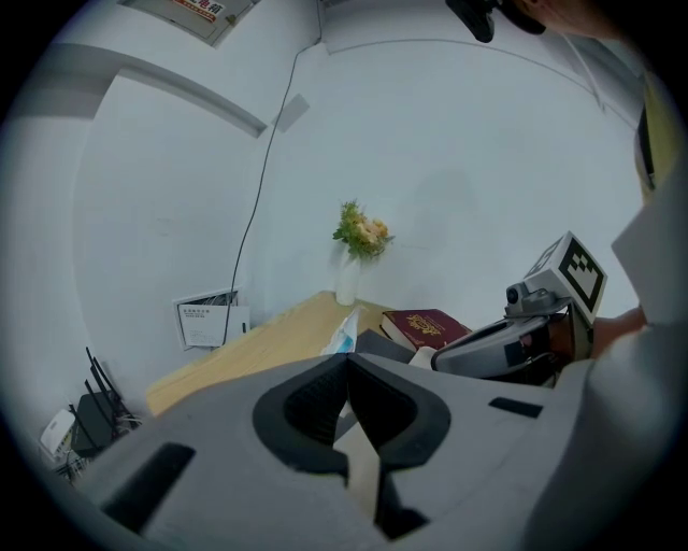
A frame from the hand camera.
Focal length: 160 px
Query: What distance separates point (316, 139) from the camera? No need to be exact.
Result: 59 cm.
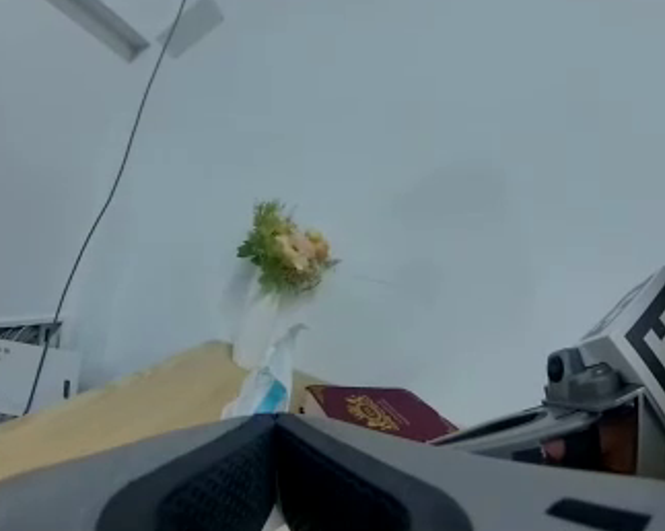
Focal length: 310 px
Query: What distance separates point (313, 369) from the camera? No need to be exact.
Result: 64 cm.
